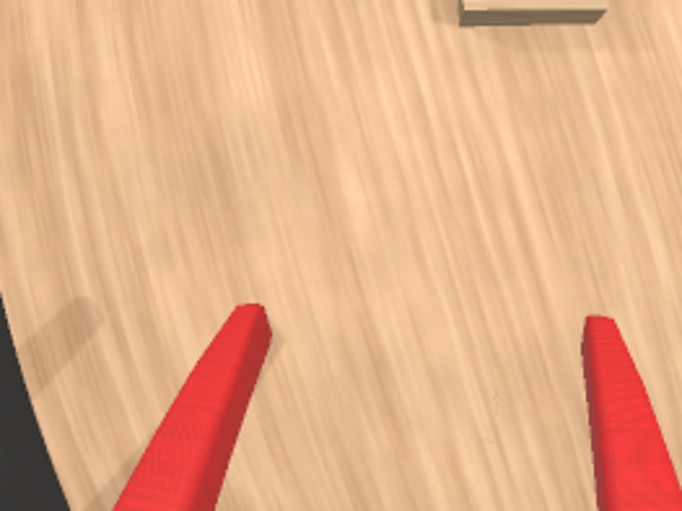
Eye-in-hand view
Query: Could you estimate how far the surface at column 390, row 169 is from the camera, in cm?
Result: 28.5 cm
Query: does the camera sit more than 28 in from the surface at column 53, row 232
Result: No
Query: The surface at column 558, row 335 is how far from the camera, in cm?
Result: 27.9 cm
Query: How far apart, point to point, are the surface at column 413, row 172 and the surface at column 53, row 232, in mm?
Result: 174 mm
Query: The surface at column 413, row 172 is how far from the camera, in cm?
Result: 28.4 cm
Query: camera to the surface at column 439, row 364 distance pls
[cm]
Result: 28.4 cm
